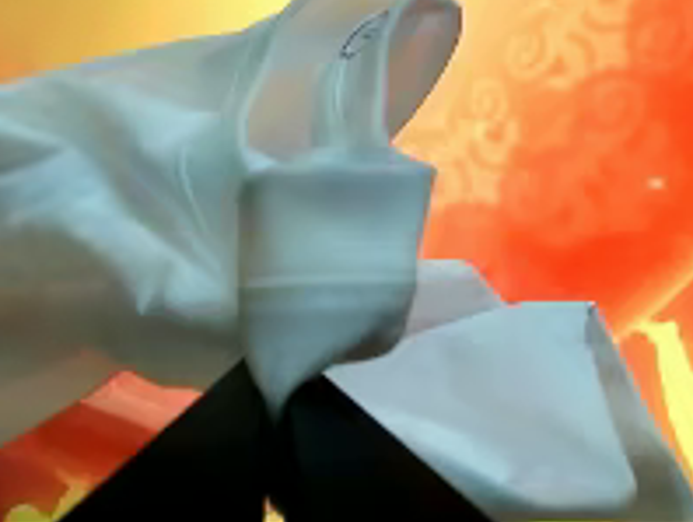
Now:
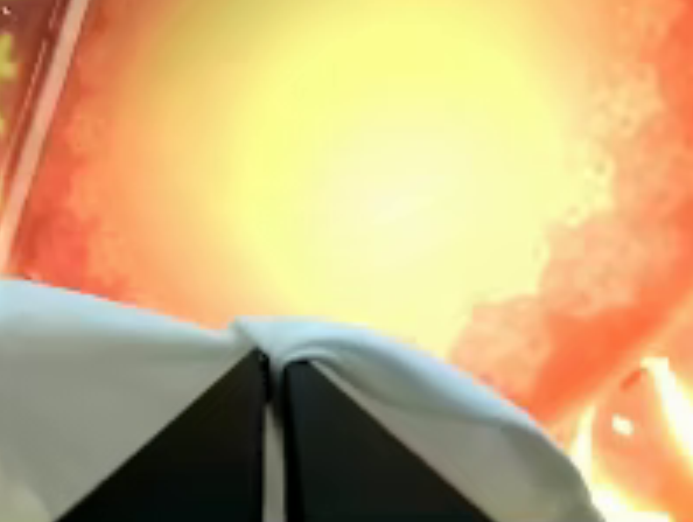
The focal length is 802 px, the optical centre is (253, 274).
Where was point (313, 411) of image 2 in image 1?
on the gripper
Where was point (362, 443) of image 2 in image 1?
on the gripper
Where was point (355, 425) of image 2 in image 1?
on the gripper
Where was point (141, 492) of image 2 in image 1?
on the gripper
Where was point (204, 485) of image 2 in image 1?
on the gripper
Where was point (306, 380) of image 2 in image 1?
on the gripper
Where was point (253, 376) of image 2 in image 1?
on the gripper
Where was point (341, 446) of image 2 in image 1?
on the gripper
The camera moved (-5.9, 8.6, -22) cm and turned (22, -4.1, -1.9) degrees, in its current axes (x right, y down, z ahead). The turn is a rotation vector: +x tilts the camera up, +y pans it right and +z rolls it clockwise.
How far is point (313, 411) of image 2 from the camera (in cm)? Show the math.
Same point in image 1: it moves with the camera, so can't triangulate
Estimated depth ≈ 13.3 cm
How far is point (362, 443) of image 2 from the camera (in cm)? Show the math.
Same point in image 1: it moves with the camera, so can't triangulate
Estimated depth ≈ 12.1 cm
